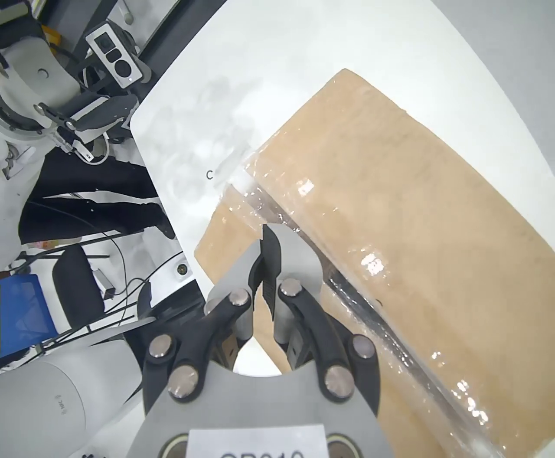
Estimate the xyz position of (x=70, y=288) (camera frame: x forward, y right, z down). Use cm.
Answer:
(99.1, -100.3, 28.9)

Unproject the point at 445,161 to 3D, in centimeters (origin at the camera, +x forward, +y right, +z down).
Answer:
(14.1, 12.5, -4.9)

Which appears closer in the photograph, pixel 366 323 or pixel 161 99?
pixel 366 323

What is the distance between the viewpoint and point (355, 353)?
6.5 cm

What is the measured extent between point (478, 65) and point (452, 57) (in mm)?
35

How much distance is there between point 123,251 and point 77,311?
465mm

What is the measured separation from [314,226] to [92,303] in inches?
49.60

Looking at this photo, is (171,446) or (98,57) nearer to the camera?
(171,446)

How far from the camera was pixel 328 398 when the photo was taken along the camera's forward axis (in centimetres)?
5.4

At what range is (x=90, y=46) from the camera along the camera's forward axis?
0.200 meters

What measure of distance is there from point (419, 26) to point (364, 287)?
1.252ft

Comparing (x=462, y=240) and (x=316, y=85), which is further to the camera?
(x=316, y=85)

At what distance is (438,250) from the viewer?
0.139m

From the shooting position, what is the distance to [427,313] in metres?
0.137

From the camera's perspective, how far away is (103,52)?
208 mm

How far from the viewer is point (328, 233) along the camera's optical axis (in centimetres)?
15.7

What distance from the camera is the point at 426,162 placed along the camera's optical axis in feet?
0.474

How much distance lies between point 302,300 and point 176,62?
0.572m

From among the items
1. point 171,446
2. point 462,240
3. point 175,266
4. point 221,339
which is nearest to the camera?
point 171,446

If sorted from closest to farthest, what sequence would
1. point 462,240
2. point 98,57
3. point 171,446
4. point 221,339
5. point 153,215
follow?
1. point 171,446
2. point 221,339
3. point 462,240
4. point 98,57
5. point 153,215

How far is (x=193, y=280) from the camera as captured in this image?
83.4 centimetres

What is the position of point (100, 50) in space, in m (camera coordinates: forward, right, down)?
(0.205, -0.189, -0.200)

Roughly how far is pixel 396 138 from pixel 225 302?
164 mm
